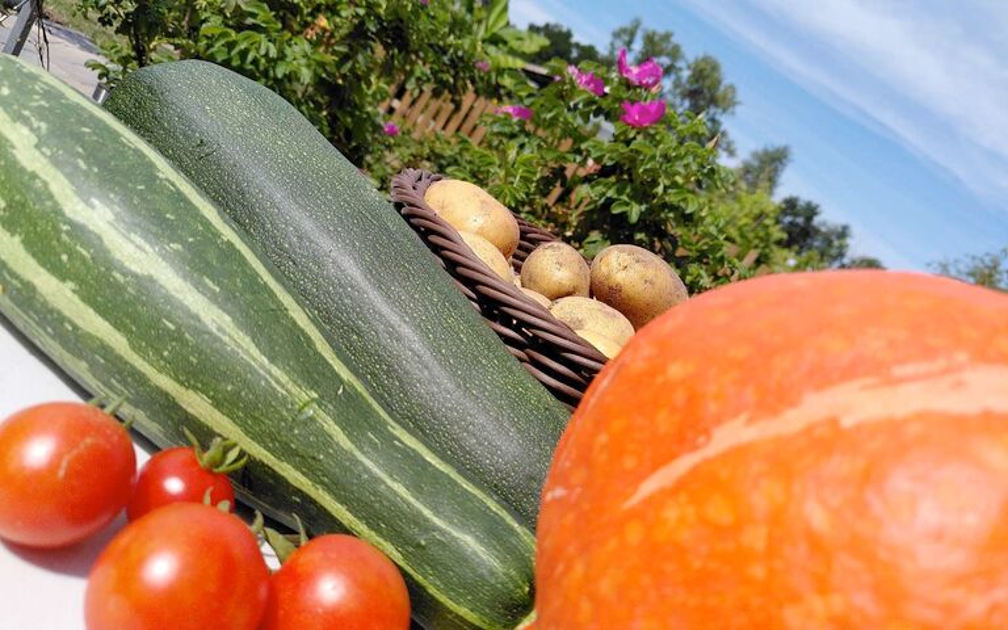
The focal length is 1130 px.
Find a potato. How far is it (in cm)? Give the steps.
Position in the image: (635, 282)
Endpoints: (592, 263), (683, 301)
Span in the image = √((683 − 592)² + (301 − 263)²) = 99 px
Physical span ≈ 7.3 cm
Depth = focal length × physical span ÷ span in the image = 1130 × 7.3 ÷ 99 = 83.3 cm
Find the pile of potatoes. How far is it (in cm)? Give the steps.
Position in the image: (563, 269)
Endpoints: (424, 198), (655, 316)
Span in the image = √((655 − 424)² + (316 − 198)²) = 259 px
Physical span ≈ 19.3 cm
Depth = focal length × physical span ÷ span in the image = 1130 × 19.3 ÷ 259 = 84.2 cm
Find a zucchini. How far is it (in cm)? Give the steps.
Position in the image: (353, 269)
Endpoints: (160, 64), (542, 482)
Span in the image = √((542 − 160)² + (482 − 64)²) = 566 px
Physical span ≈ 33.0 cm
Depth = focal length × physical span ÷ span in the image = 1130 × 33.0 ÷ 566 = 65.9 cm
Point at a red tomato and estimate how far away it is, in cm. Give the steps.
Position in the image: (176, 482)
Endpoints: (134, 488), (226, 475)
Span in the image = √((226 − 134)² + (488 − 475)²) = 93 px
Physical span ≈ 4.1 cm
Depth = focal length × physical span ÷ span in the image = 1130 × 4.1 ÷ 93 = 49.8 cm
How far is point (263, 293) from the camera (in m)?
0.57
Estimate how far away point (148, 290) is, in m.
0.55
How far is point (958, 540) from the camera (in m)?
0.36
